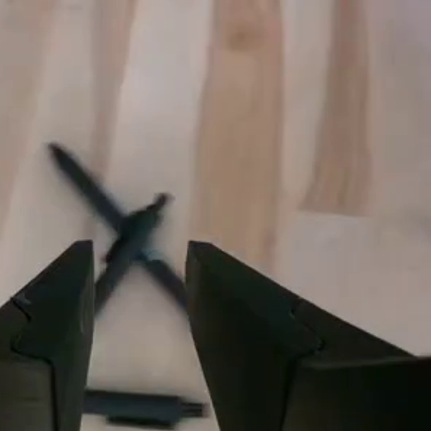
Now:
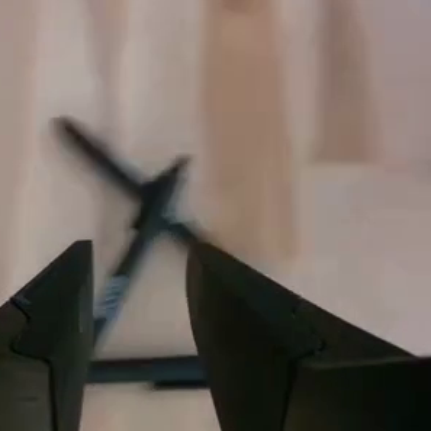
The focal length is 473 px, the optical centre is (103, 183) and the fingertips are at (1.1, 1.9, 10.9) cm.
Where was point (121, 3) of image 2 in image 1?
[127, 34]
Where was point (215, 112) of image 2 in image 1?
[204, 151]
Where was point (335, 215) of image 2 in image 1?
[317, 266]
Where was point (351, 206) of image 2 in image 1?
[335, 259]
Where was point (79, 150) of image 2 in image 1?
[67, 177]
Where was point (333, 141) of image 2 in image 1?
[323, 189]
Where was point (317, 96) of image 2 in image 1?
[313, 141]
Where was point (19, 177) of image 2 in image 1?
[8, 199]
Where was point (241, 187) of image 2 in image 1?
[221, 230]
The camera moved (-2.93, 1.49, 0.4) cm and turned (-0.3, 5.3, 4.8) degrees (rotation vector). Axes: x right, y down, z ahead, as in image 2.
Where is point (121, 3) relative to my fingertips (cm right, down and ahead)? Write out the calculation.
Same point in image 1: (127, 34)
Lens distortion: small
Without the rotation = (127, 34) rotated by (0.3, -5.3, -4.8) degrees = (71, 31)
Parallax in x = 71 - 121 = -50 px
Pixels from centre = 71 - 103 = -32 px
Depth = (focal length × move right - pixels from centre × move ahead) / parallax = (473 × (-2.93) - (-32) × 0.4) / (-50) = (-1385.89 - (-12.8)) / (-50) = -1373.09 / (-50) = 27.5 cm
Right of the camera = (x - centre x) × depth / focal length = (121 - 103) × 27.5 / 473 = 1.0 cm
Down from the camera = (y - centre y) × depth / focal length = (3 - 183) × 27.5 / 473 = -10.5 cm
From the fingertips = (right, down, depth) - fingertips = (1.0, -10.5, 27.5) - (1.1, 1.9, 10.9) = (-0.1, -12.4, 16.6) cm
Between the fingers? no
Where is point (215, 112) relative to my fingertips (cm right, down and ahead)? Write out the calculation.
Same point in image 1: (204, 151)
Lens distortion: small
Without the rotation = (204, 151) rotated by (0.3, -5.3, -4.8) degrees = (156, 143)
Parallax in x = 156 - 215 = -59 px
Pixels from centre = 156 - 103 = 53 px
Depth = (focal length × move right - pixels from centre × move ahead) / parallax = (473 × (-2.93) - 53 × 0.4) / (-59) = (-1385.89 - 21.2) / (-59) = -1407.09 / (-59) = 23.8 cm
Right of the camera = (x - centre x) × depth / focal length = (215 - 103) × 23.8 / 473 = 5.6 cm
Down from the camera = (y - centre y) × depth / focal length = (112 - 183) × 23.8 / 473 = -3.6 cm
From the fingertips = (right, down, depth) - fingertips = (5.6, -3.6, 23.8) - (1.1, 1.9, 10.9) = (4.5, -5.5, 12.9) cm
Between the fingers? no
